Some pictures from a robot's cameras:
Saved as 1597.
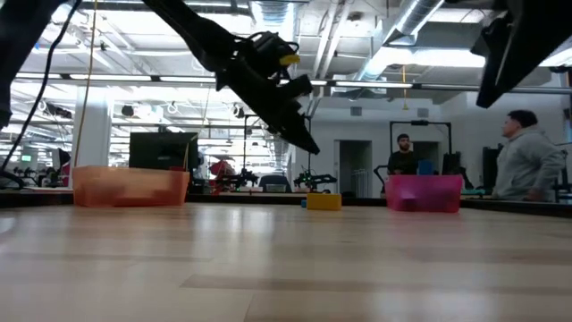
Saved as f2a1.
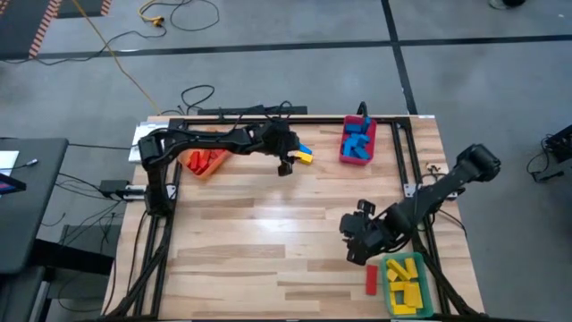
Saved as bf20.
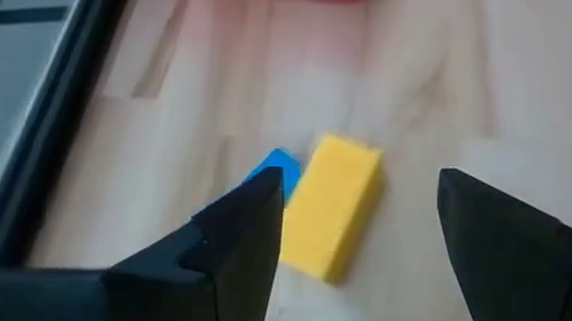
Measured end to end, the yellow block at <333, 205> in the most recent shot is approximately 6.3 cm.
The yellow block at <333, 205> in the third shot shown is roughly 3.9 cm across.
